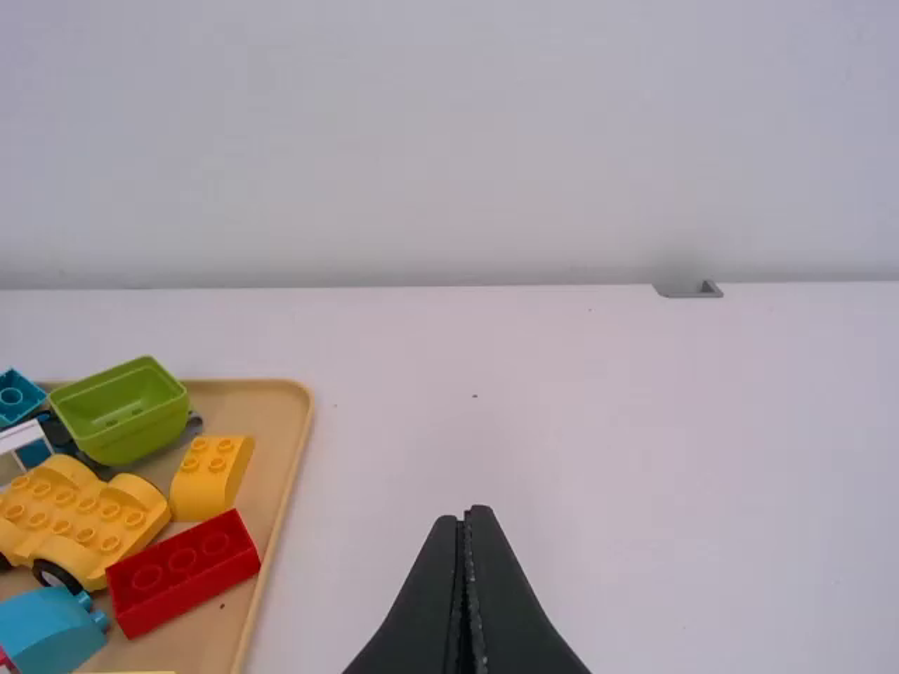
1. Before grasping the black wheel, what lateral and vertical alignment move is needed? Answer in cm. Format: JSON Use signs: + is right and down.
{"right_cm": -19.6, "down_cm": 14.5}
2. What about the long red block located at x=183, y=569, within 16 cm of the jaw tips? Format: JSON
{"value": false}
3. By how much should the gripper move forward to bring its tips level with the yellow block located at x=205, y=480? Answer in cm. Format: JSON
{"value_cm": 18.0}
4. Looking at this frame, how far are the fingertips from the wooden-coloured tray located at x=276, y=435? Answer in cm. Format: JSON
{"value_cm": 31.3}
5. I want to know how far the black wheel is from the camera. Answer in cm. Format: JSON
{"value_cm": 26.3}
